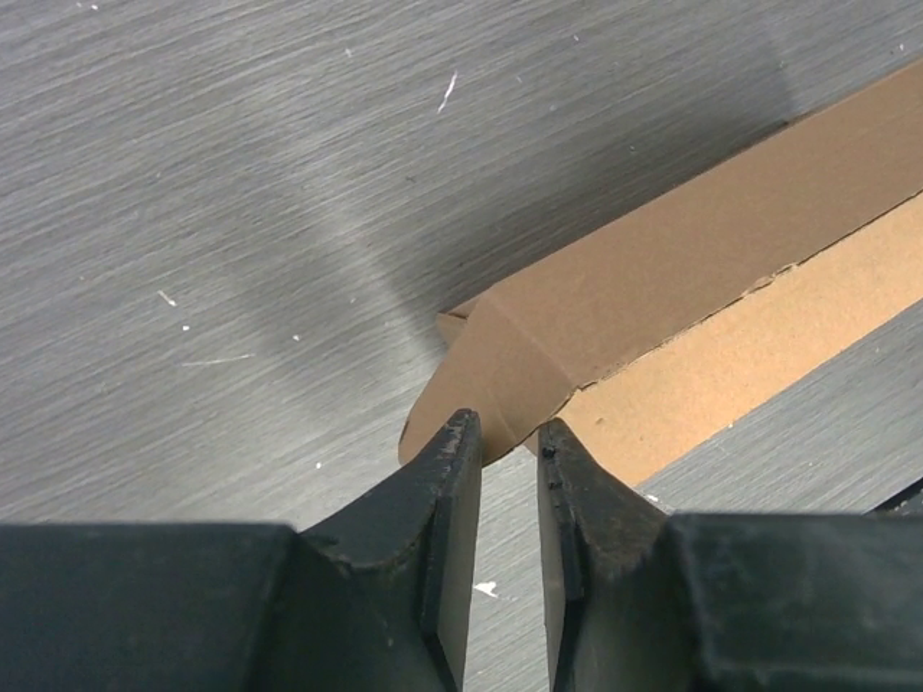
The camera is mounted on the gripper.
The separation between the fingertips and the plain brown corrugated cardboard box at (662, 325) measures 58 millimetres.
